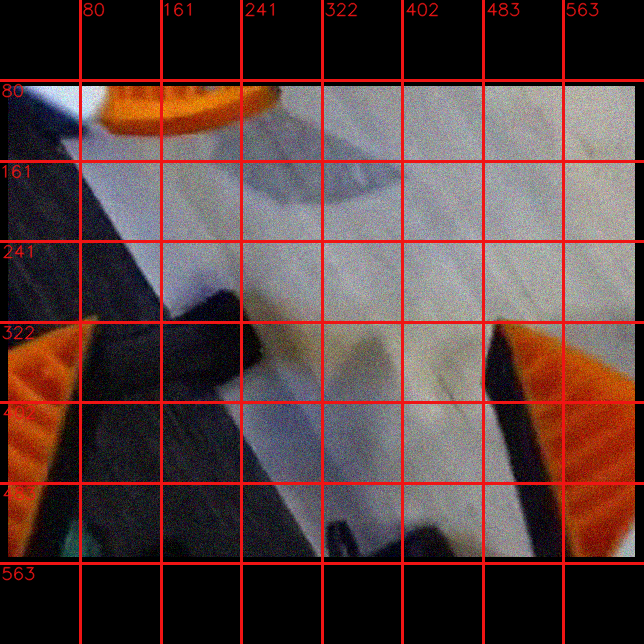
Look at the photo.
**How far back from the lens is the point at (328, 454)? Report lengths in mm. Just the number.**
446

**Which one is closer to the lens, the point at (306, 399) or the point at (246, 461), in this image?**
point at (306, 399)

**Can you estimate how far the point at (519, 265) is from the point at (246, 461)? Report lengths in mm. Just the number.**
995

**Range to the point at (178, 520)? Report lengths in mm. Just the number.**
1385

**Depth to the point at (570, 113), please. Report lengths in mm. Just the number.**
400

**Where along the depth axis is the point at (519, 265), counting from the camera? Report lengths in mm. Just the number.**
412

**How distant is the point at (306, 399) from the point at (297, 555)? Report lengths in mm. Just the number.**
950

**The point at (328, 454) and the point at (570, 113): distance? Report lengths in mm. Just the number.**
217

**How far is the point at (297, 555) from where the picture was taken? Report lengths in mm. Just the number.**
1332

